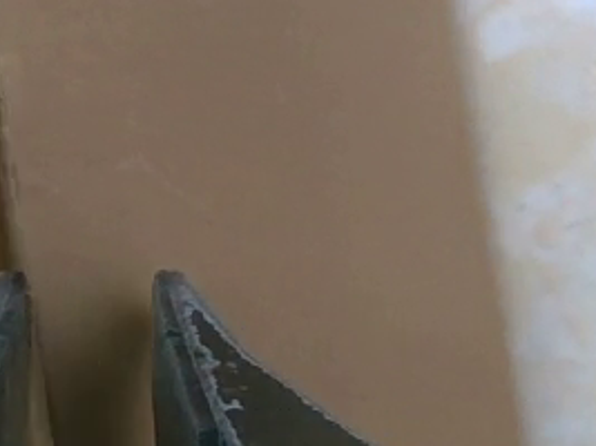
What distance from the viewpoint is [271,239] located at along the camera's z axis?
7.37 inches

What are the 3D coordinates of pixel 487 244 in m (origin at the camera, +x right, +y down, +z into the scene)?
(0.051, 0.005, 0.284)

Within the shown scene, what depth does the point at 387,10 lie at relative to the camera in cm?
25.5

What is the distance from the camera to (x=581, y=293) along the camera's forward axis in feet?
0.959

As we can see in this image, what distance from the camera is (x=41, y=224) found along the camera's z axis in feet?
0.445

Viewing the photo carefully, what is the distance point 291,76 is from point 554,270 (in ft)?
0.399

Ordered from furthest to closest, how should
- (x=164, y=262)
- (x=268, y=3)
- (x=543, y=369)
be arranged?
1. (x=543, y=369)
2. (x=268, y=3)
3. (x=164, y=262)

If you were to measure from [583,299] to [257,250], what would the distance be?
0.140 metres

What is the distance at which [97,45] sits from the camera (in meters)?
0.154

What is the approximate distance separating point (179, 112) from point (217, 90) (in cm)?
1.4

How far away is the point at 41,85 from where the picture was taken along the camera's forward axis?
141mm

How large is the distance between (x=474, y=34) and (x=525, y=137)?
34 millimetres

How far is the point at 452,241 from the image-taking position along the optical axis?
0.263 meters

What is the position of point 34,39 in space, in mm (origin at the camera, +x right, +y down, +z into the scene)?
(-40, -28, 142)

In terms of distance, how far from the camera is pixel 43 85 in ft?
0.465

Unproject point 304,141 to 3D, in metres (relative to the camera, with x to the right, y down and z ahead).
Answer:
(0.001, -0.017, 0.206)

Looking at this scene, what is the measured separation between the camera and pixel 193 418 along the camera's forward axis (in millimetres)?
97

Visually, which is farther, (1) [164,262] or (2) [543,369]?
(2) [543,369]

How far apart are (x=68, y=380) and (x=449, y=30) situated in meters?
0.189

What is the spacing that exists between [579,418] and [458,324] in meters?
0.056

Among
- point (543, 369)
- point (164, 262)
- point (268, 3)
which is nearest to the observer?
point (164, 262)
